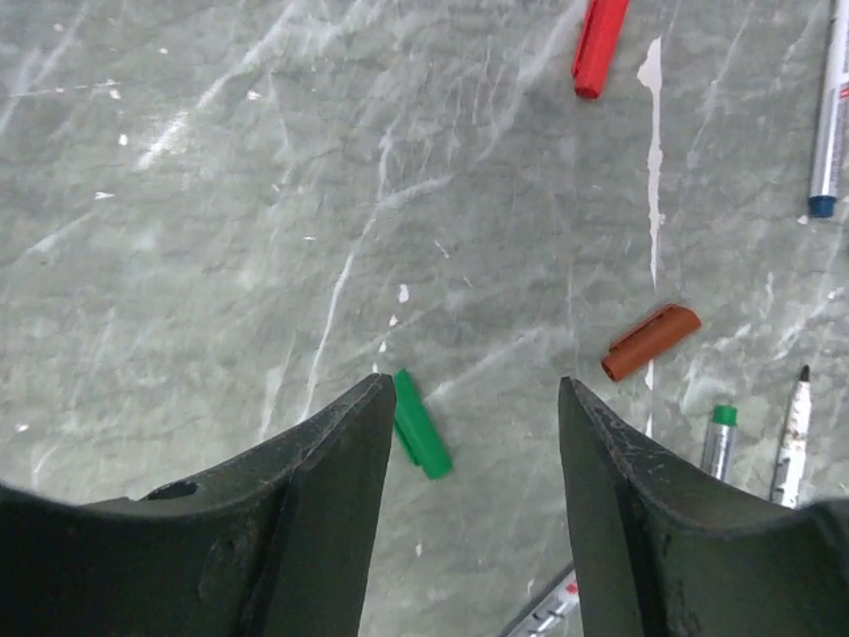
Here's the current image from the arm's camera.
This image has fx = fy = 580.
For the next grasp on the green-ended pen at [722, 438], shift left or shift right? Right
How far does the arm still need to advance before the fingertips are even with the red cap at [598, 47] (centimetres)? 14.2 centimetres
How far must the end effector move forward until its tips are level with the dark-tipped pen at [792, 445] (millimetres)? 32 millimetres
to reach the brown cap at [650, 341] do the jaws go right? Yes
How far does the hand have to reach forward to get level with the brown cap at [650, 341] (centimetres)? 5.6 centimetres
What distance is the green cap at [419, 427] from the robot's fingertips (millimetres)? 69 millimetres
